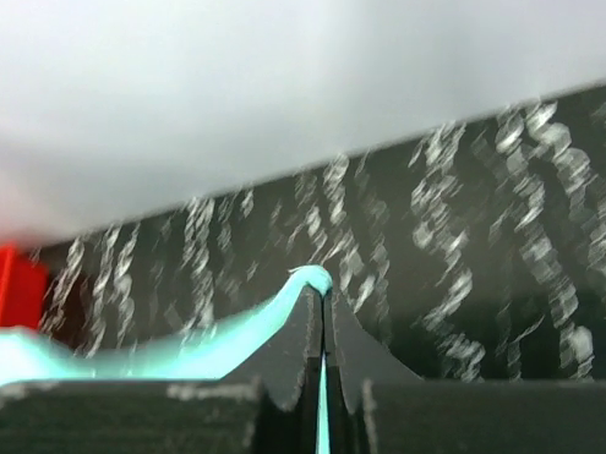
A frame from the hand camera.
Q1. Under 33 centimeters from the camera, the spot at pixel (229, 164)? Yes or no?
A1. no

